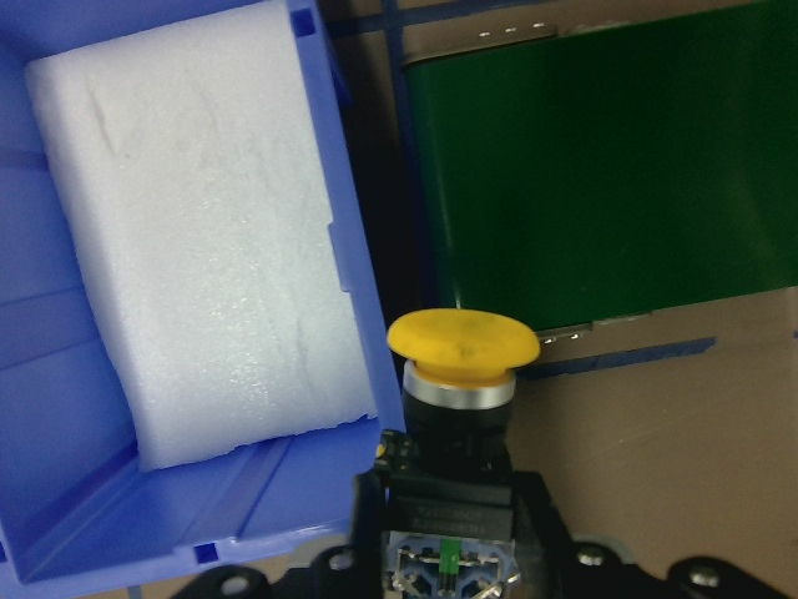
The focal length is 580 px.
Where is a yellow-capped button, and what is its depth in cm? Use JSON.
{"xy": [458, 348], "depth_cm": 15.2}
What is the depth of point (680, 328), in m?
0.389
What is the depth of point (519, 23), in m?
0.363
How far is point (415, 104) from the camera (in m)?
0.305
